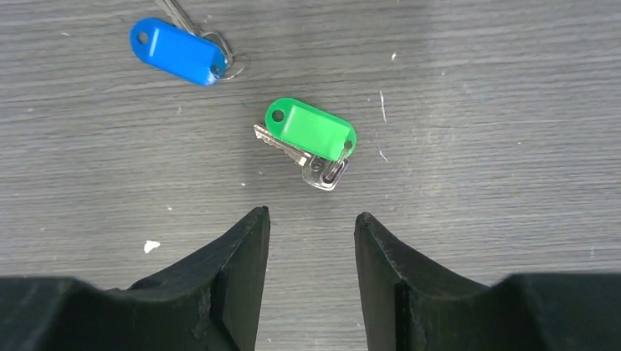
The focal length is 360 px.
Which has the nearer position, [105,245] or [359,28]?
[359,28]

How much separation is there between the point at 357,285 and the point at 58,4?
21.5 centimetres

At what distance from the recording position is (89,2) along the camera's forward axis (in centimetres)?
17.7

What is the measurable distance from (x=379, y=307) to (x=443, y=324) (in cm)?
4.4

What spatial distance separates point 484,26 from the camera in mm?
173

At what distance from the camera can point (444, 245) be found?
20.4 centimetres

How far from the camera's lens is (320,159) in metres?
0.192

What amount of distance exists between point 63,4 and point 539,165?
0.840 ft

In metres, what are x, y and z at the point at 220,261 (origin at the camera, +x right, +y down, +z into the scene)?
(-0.023, 0.022, 0.091)

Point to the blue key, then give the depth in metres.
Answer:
[177,51], 0.176 metres

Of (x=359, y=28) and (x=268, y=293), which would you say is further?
(x=268, y=293)

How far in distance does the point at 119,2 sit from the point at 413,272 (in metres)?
0.183

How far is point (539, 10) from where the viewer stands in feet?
0.560

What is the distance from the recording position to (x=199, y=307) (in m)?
0.063

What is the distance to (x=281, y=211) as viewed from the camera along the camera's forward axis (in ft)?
0.663

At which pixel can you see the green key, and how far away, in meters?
(313, 131), 0.186 meters

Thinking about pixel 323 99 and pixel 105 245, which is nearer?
pixel 323 99

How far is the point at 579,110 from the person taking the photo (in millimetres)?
182

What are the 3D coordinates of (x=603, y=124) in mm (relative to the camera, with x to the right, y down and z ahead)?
(153, -27, 184)
